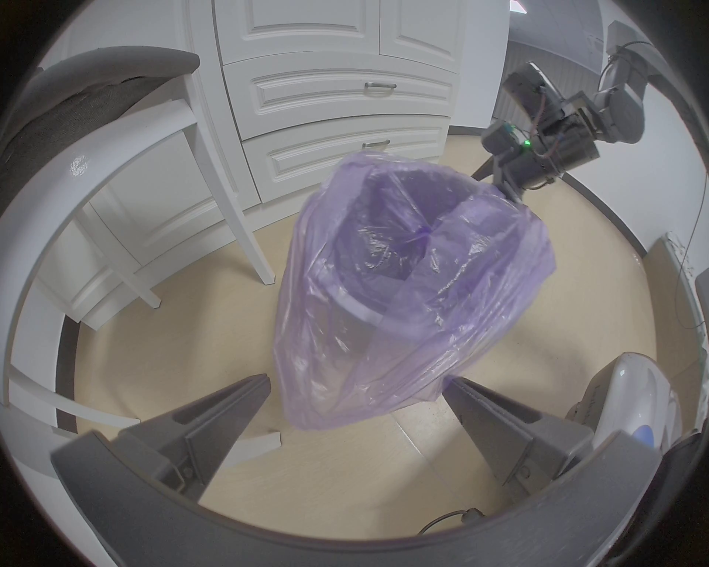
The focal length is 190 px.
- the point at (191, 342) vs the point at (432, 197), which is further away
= point at (191, 342)
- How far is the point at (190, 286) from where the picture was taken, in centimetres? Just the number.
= 43.1
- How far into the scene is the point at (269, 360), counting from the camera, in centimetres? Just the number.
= 33.2
